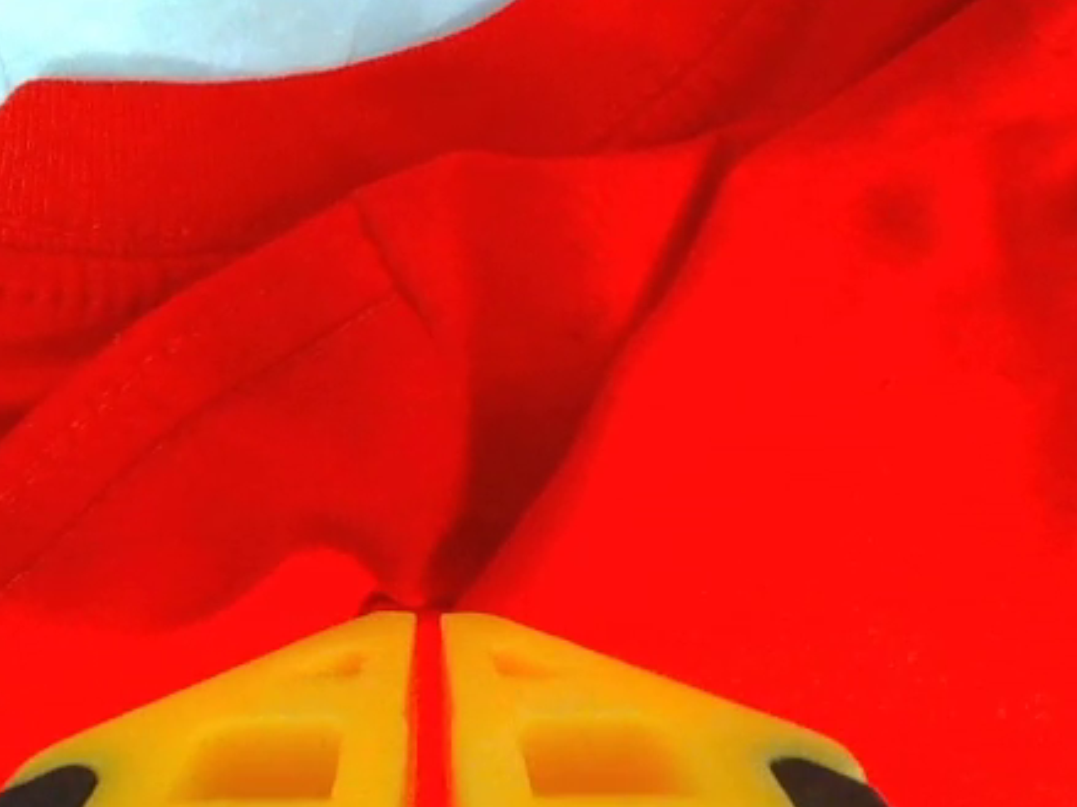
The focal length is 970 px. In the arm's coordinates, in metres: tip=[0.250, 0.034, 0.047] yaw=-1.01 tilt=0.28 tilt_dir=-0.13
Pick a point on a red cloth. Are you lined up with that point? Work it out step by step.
Red cloth: pixel (783, 258)
Spot straight below the gripper: (392, 543)
Offset right in the picture ≈ 0.048 m
Offset up in the picture ≈ 0.033 m
Picture right, in the arm's axes = (cos(yaw), sin(yaw)) = (cos(-1.01), sin(-1.01)) = (0.532, -0.847)
Picture up, in the arm's axes = (-sin(yaw), cos(yaw)) = (0.847, 0.532)
Move = offset right * picture right + offset up * picture up = 0.048 * (0.532, -0.847) + 0.033 * (0.847, 0.532) = (0.053, -0.023) m
New position = tip + move = (0.250, 0.034) + (0.053, -0.023) = (0.303, 0.011) m
Distance to move = sqrt(0.053^2 + (-0.023)^2) = 0.058 m
Lined up (within 0.02 m)? 0.058 >= 0.02, so no
